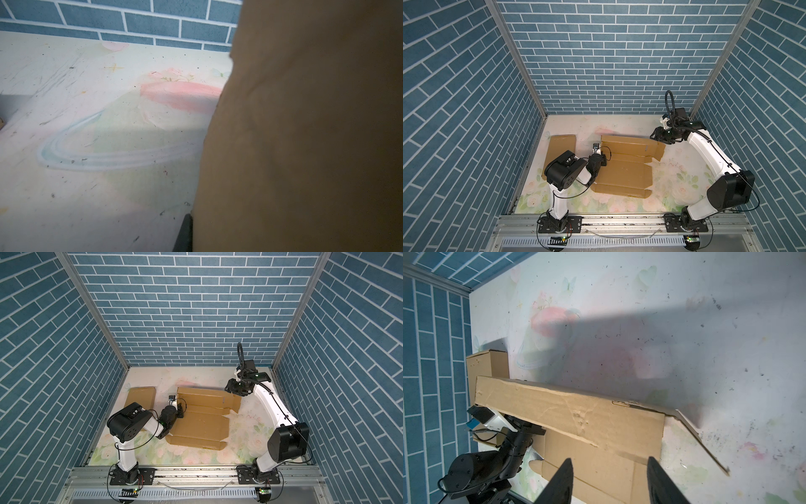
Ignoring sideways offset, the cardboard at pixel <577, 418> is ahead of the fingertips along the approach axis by 6.3 centimetres.
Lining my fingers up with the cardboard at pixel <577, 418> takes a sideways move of 3.2 centimetres left.
